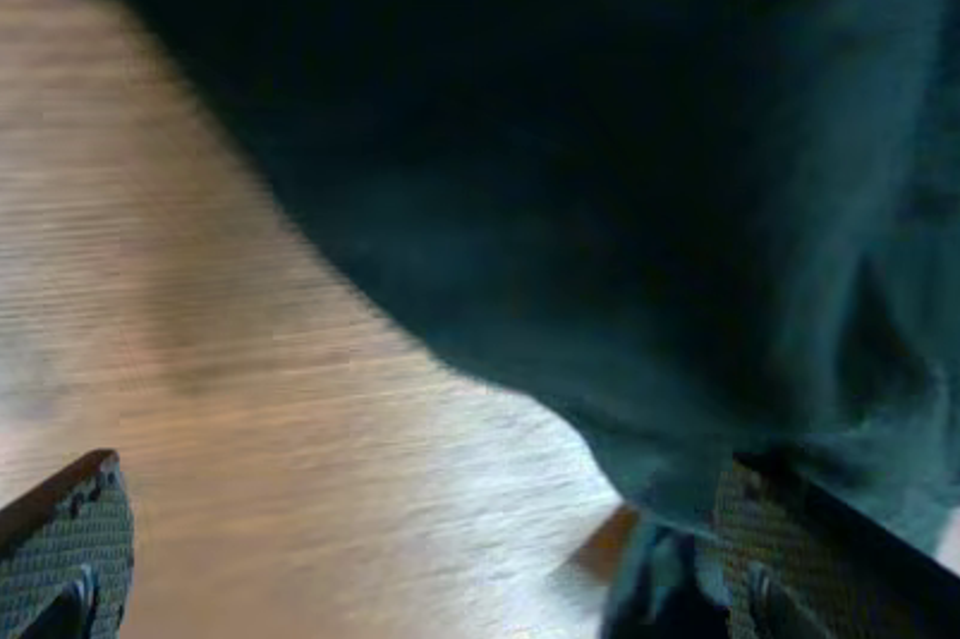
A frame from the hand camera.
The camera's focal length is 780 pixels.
* **distance from fingertips to the navy garment seen at [690, 68] (centimetres):** 6.0
